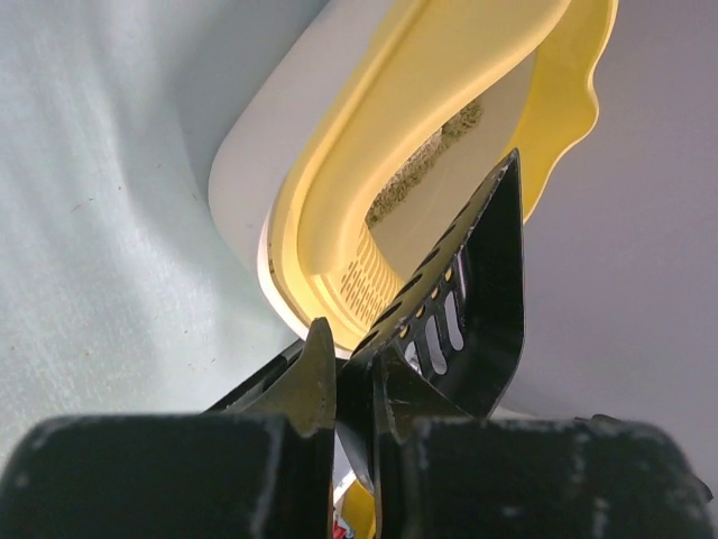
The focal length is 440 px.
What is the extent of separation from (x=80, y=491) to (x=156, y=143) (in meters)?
0.241

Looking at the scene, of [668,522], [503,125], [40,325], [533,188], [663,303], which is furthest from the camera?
[663,303]

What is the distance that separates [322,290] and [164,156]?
4.61 inches

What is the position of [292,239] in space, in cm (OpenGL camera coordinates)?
(-3.7, 1.7, -22.7)

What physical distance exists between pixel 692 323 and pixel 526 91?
387 mm

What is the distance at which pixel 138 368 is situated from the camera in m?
0.302

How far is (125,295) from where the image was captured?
0.265 metres

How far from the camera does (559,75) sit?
41.3 cm

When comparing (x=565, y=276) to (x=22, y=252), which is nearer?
(x=22, y=252)

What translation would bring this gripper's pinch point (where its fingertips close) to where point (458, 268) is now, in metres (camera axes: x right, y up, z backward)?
(0.042, 0.019, -0.034)

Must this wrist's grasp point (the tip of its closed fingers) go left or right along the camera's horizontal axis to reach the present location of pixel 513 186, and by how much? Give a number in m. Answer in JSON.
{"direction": "right", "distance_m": 0.058}

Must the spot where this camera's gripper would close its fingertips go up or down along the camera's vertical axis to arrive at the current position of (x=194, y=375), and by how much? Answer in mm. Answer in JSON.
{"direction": "down", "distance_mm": 66}

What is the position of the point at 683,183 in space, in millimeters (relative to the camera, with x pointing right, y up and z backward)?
(371, 103, -502)

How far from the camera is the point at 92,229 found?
0.230 m

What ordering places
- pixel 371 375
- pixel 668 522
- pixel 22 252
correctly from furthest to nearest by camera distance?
pixel 22 252 → pixel 371 375 → pixel 668 522

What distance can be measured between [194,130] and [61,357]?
0.151 meters

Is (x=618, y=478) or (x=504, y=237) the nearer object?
(x=618, y=478)

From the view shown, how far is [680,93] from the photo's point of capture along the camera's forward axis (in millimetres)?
465

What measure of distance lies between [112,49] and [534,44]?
21.2 centimetres

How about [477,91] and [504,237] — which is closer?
[504,237]

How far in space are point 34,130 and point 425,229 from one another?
0.350 m

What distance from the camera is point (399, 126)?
22.6 cm

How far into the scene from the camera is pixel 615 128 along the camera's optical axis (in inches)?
20.28

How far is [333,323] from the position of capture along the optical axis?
30.7cm

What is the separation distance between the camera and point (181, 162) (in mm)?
255

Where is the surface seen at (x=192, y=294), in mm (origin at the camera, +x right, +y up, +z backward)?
(-122, -15, -312)

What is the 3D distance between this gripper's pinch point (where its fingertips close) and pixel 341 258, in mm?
99
